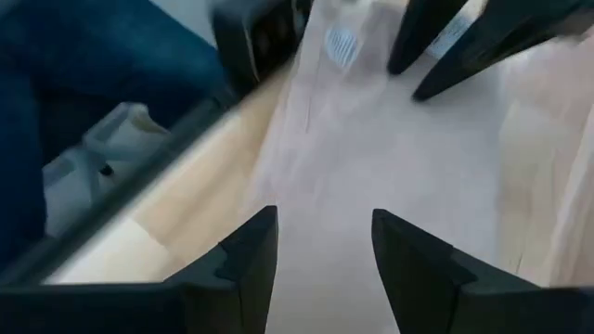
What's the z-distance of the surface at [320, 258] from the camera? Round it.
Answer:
roughly 15 cm
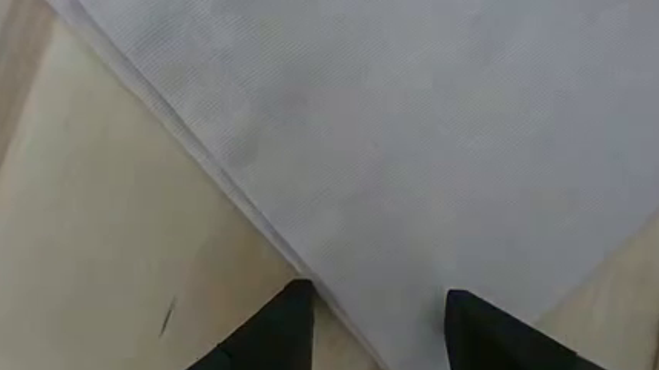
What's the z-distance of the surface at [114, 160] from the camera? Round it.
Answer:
roughly 11 cm
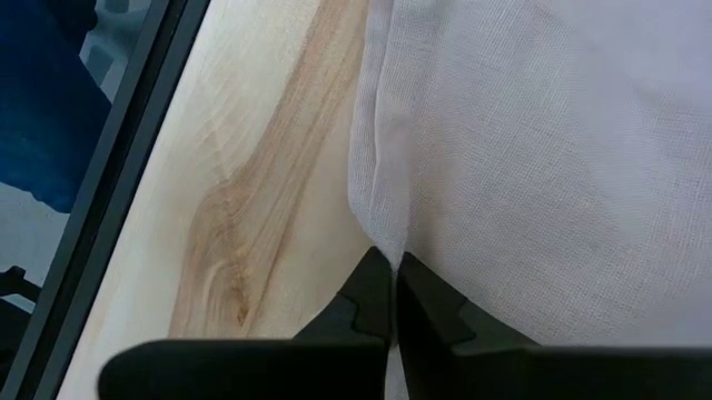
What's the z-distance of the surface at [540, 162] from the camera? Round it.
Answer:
roughly 9 cm
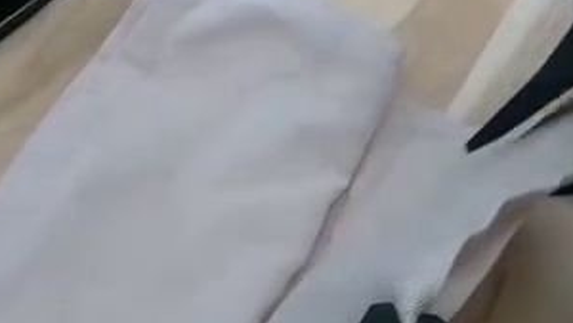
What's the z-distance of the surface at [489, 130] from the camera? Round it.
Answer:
roughly 24 cm
